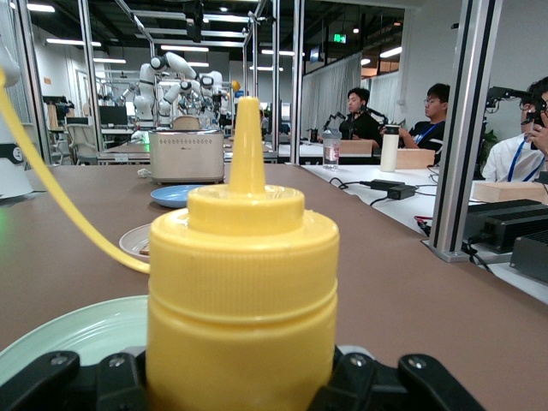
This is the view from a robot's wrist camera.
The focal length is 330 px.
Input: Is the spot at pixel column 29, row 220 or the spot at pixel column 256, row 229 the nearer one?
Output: I'd say the spot at pixel column 256, row 229.
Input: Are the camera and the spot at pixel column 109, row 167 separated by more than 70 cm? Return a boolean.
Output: true
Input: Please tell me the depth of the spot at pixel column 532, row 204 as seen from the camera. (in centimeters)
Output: 71.9 cm.
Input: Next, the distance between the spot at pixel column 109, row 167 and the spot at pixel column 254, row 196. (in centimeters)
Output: I'd say 160.7 cm.
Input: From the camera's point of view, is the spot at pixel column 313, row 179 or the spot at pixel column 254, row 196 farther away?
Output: Probably the spot at pixel column 313, row 179.
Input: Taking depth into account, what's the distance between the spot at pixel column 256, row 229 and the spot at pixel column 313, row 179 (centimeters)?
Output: Estimated: 121.4 cm.
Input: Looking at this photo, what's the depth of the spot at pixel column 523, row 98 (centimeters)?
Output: 135.0 cm from the camera.
